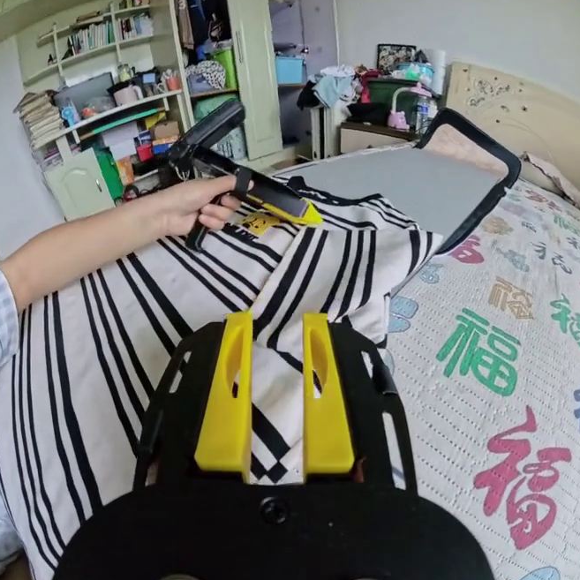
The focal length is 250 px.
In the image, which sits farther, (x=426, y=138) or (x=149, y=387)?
(x=426, y=138)

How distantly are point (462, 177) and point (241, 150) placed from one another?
226.0 centimetres

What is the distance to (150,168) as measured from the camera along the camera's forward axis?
2199 millimetres

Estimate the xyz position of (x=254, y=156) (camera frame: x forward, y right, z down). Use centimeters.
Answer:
(252.0, -36.7, -146.8)

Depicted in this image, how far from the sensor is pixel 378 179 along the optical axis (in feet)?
2.124

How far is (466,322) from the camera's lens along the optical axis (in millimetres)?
269

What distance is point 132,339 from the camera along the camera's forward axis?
0.255 metres

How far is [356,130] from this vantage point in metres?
1.658

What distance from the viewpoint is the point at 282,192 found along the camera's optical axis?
328 millimetres

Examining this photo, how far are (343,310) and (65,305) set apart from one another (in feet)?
1.428

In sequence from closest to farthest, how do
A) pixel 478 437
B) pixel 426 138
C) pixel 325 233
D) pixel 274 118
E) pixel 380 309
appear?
pixel 478 437
pixel 380 309
pixel 325 233
pixel 426 138
pixel 274 118

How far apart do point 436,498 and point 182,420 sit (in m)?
0.211

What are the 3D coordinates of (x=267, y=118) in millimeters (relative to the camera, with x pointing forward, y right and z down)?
(2307, -207, -1819)

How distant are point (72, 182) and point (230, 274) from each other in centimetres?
229.3

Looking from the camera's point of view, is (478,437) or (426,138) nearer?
(478,437)

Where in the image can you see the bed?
[561, 384]

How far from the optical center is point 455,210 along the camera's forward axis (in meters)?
0.509

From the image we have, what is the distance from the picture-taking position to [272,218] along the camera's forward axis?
1.430 ft
